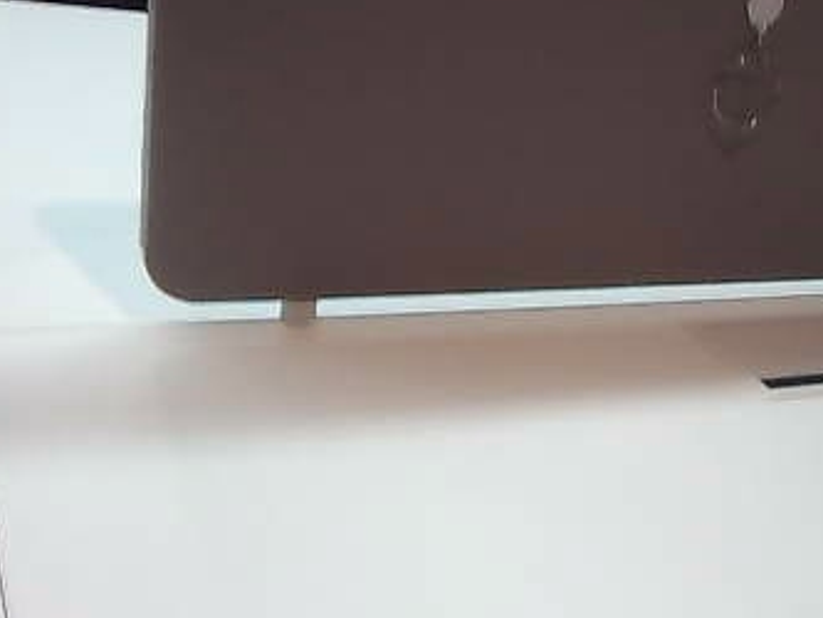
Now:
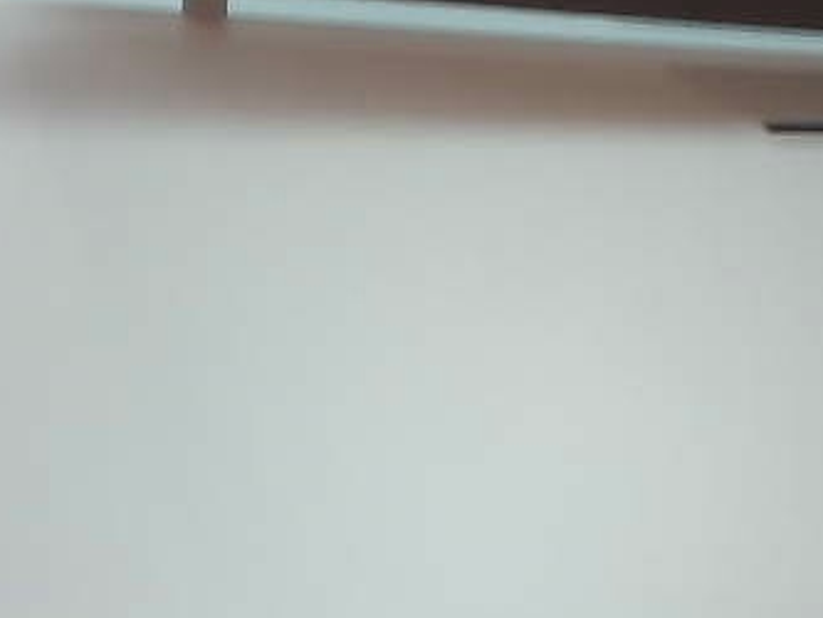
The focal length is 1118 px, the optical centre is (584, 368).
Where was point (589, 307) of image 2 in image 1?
[604, 587]
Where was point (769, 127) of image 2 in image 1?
[766, 383]
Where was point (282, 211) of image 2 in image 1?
[360, 512]
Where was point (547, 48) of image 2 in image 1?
[581, 316]
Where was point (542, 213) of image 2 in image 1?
[569, 494]
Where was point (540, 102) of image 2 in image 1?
[572, 377]
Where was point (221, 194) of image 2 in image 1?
[313, 500]
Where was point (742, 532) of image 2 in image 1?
out of view
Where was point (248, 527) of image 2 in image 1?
out of view
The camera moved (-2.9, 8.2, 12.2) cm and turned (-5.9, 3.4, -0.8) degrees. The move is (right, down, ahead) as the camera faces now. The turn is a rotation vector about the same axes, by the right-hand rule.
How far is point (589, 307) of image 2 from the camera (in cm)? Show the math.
In image 1: (604, 587)
Lens distortion: small
Without the rotation = (604, 587) rotated by (5.9, -3.4, 0.8) degrees = (536, 469)
Shift in y = 469 − 307 = 162 px
Pixels from centre = 469 − 368 = 101 px
Depth = (focal length × move down − pixels from centre × move ahead) ÷ shift = (1118 × 8.2 − 101 × 12.2) ÷ 162 = (9167.6 − 1232.2) ÷ 162 = 7935.4 ÷ 162 = 49.0 cm
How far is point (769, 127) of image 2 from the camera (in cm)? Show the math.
In image 1: (766, 383)
Lens distortion: small
Without the rotation = (766, 383) rotated by (5.9, -3.4, 0.8) degrees = (700, 270)
Shift in y = 270 − 127 = 143 px
Pixels from centre = 270 − 368 = -98 px
Depth = (focal length × move down − pixels from centre × move ahead) ÷ shift = (1118 × 8.2 − (-98) × 12.2) ÷ 143 = (9167.6 − (-1195.6)) ÷ 143 = 10363.2 ÷ 143 = 72.5 cm
